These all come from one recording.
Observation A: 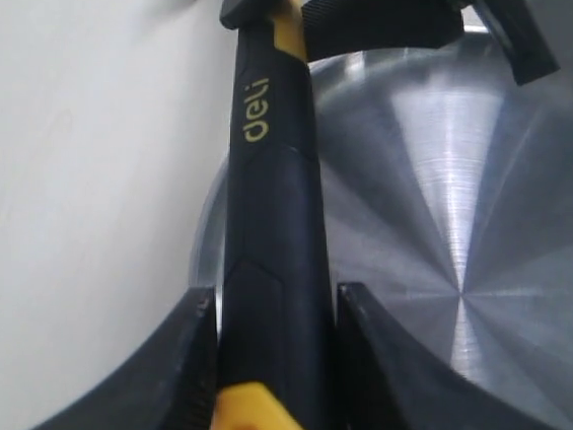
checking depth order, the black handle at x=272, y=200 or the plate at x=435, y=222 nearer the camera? The black handle
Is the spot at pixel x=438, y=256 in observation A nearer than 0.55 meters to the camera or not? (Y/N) Y
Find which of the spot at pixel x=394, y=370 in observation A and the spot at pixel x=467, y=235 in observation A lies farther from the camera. The spot at pixel x=467, y=235 in observation A
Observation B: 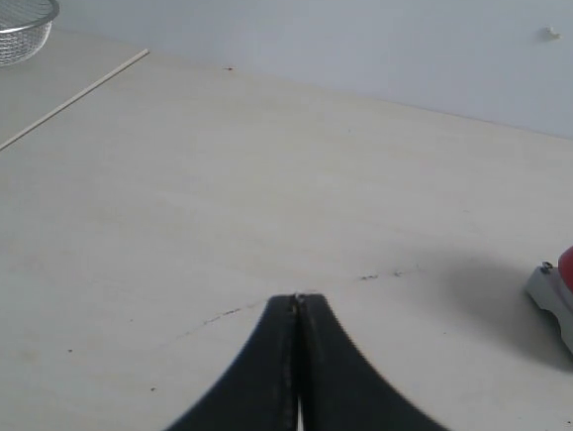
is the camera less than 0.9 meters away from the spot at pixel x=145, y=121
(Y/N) Y
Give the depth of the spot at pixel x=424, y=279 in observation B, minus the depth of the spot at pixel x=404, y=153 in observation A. 0.136 meters
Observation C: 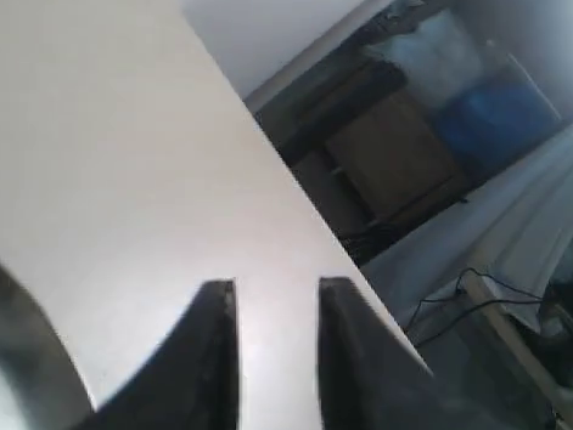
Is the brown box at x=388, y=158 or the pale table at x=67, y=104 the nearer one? The pale table
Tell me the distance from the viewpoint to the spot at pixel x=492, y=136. 2.052 meters
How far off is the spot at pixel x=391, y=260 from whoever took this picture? 1.944 meters
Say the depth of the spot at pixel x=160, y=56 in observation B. 0.683 meters
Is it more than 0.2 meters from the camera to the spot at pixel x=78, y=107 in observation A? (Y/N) Y
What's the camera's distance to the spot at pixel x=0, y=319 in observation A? 0.233 meters
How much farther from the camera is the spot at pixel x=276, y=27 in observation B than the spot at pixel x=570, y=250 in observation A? 0.377 meters
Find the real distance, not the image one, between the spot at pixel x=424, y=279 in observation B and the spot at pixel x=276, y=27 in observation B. 0.397 meters
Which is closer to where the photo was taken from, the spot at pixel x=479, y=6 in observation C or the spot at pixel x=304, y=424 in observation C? The spot at pixel x=304, y=424 in observation C
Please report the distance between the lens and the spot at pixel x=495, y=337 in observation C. 1.486 meters
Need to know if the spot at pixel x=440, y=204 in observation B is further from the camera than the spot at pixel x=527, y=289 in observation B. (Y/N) Y
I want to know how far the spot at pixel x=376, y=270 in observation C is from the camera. 1.952 meters
